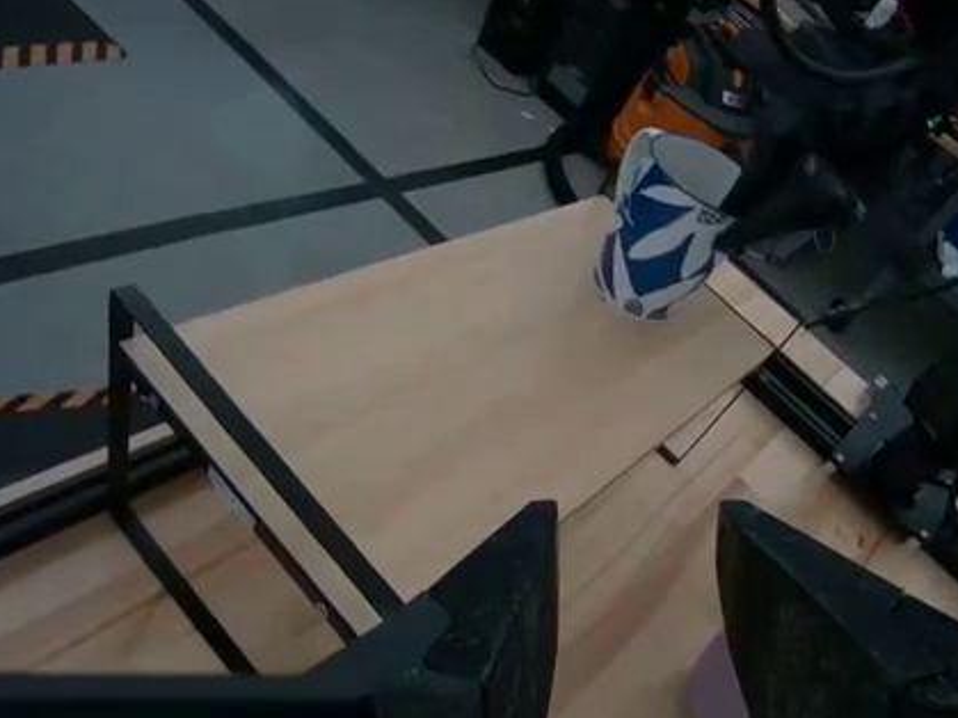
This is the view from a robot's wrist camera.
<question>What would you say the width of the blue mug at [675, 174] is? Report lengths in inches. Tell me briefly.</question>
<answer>2.6 in</answer>
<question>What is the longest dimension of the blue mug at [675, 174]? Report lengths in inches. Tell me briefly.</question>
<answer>That's around 5.0 in.</answer>
